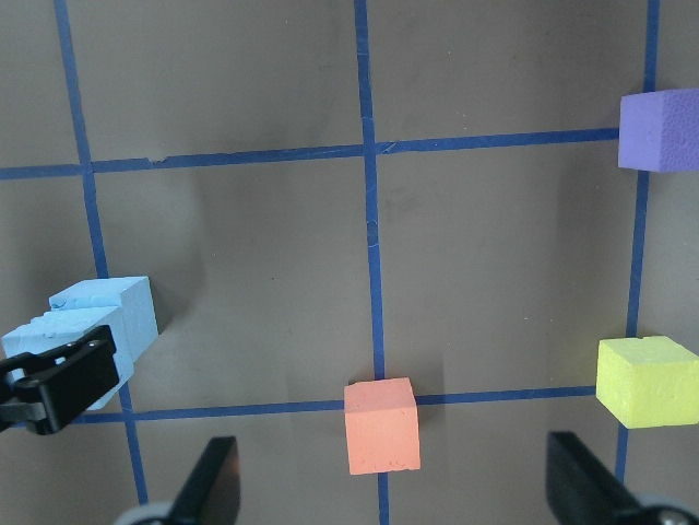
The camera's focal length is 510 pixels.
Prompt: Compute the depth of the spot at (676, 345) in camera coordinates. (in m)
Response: 0.449 m

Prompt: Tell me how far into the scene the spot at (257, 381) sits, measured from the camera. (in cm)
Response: 48.4 cm

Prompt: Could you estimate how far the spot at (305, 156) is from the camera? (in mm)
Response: 436 mm

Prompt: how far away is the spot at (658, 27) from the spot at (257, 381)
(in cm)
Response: 46.3 cm

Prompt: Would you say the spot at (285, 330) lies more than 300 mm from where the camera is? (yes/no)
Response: Yes

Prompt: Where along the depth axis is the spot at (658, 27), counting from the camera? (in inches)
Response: 16.2 in

